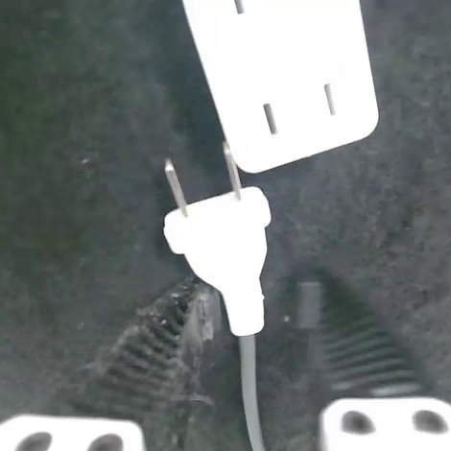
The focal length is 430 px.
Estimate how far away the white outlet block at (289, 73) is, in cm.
8.3
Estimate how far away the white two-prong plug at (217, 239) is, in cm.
10.4
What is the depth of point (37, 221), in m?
0.103
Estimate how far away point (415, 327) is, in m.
0.124
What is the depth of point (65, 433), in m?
0.071
